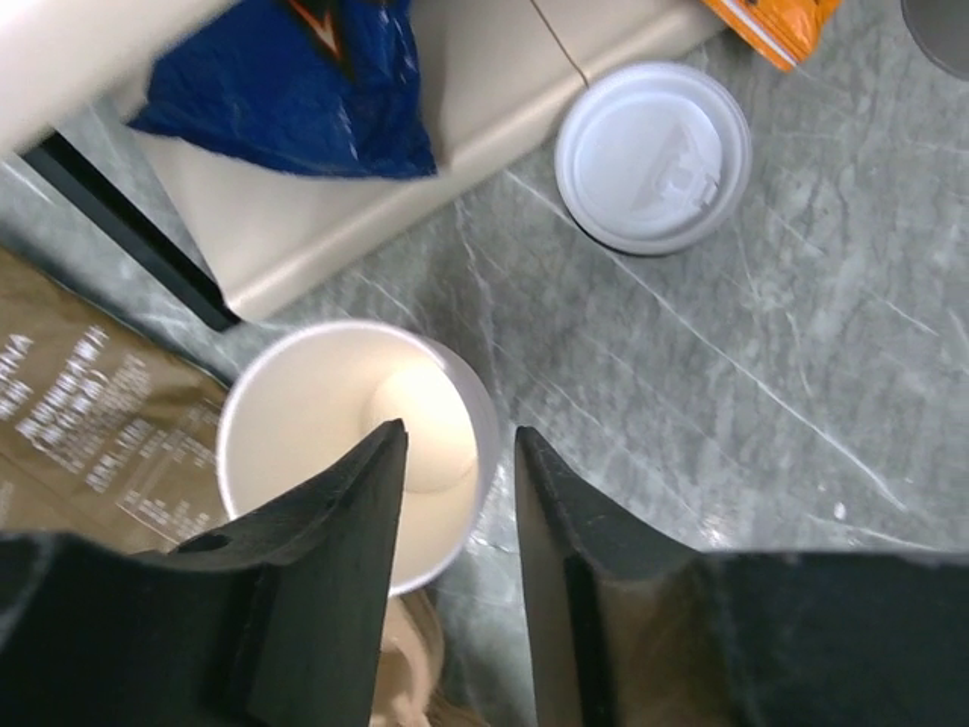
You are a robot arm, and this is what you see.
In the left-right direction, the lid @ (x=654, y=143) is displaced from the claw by 90mm to the right.
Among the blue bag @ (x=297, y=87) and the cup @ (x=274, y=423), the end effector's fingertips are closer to the cup.
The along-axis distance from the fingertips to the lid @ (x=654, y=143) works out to 197mm.
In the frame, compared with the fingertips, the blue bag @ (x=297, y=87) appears higher.
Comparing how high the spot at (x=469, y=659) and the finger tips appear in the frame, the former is lower.
